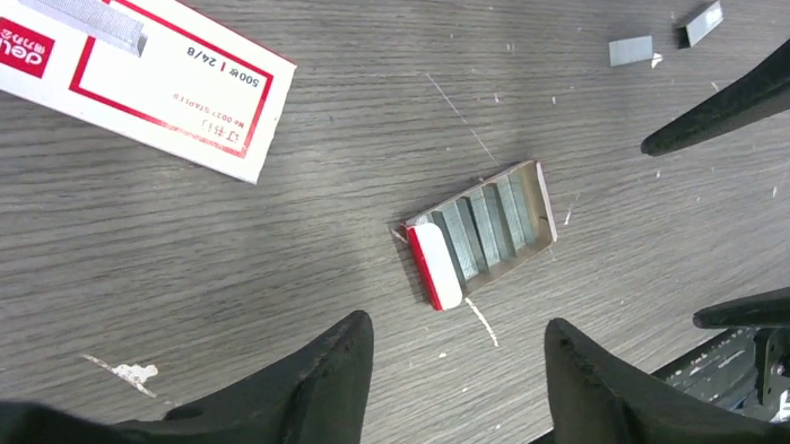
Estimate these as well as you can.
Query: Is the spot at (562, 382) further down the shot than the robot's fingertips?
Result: yes
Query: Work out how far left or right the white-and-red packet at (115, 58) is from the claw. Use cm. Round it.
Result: 9 centimeters left
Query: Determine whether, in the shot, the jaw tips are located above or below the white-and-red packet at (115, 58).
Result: below
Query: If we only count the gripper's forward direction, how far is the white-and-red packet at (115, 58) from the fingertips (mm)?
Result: 37 millimeters
